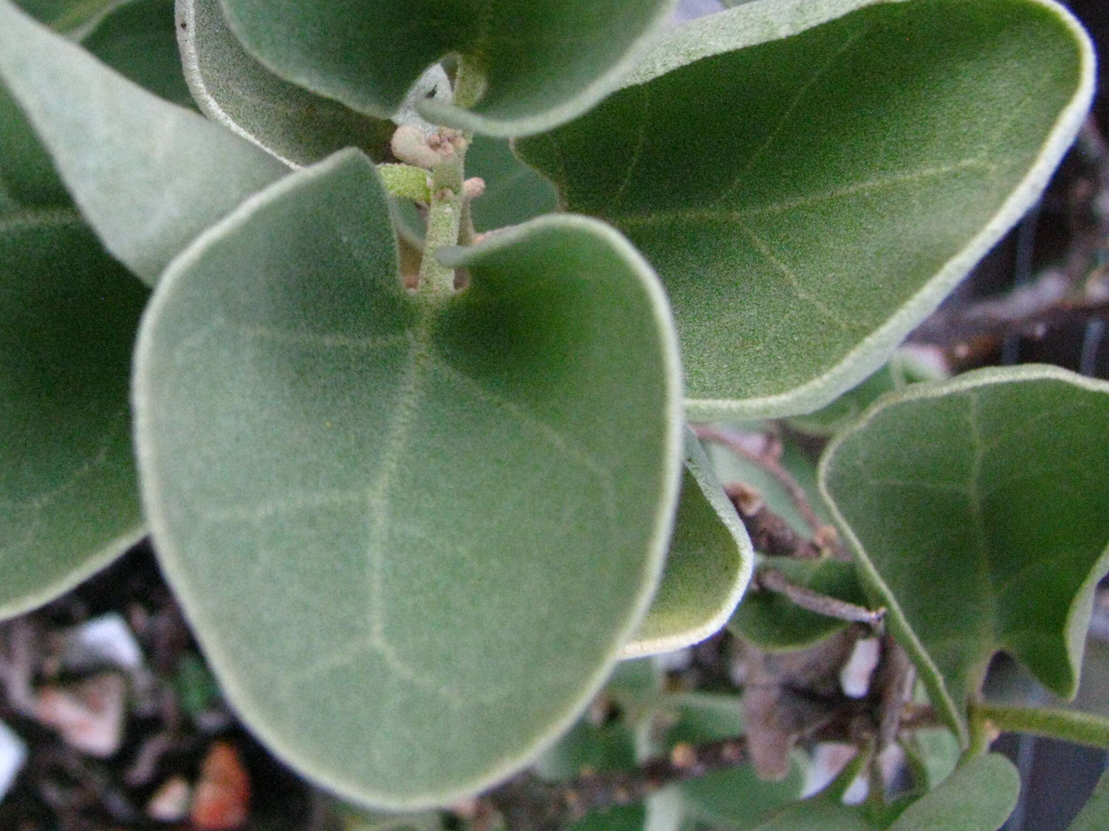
Looking at the picture, what's the actual width of the green leaf near (x=407, y=483)? Roughly is fine.
41 millimetres
